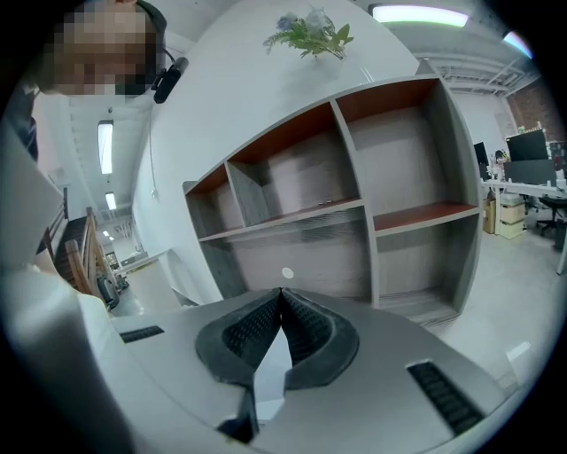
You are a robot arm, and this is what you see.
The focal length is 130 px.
The spot at pixel [330, 104] nearer to the lens than the spot at pixel [242, 127]? Answer yes or no.
yes
how much deeper in the frame is the spot at pixel [219, 248] than the spot at pixel [299, 101]
Give it in inches. Just the number.
10.7
I want to know how far the spot at pixel [229, 173] is from the camera. Give it in inches. Just the number.
13.9
Could you estimate how far the spot at pixel [333, 113] is from the camera in inches? Just the number.
8.9
